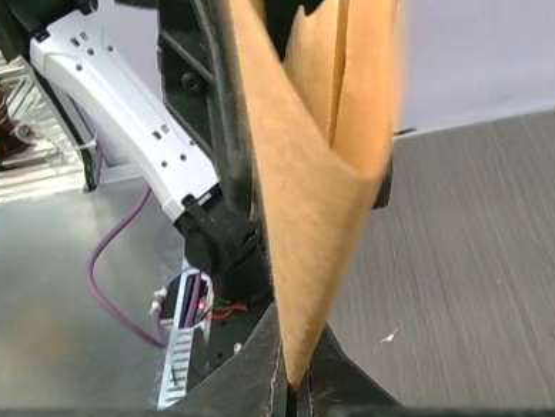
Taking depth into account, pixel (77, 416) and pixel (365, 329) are 531 millimeters apart.
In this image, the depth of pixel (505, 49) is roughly 755 millimeters.
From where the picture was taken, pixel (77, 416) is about 34 millimeters away.
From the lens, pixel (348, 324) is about 554 millimeters away.
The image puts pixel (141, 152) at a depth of 504 millimeters.
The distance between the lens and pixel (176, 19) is 201 millimeters.
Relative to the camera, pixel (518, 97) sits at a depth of 804 millimeters.
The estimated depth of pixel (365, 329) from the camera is 545 millimeters.
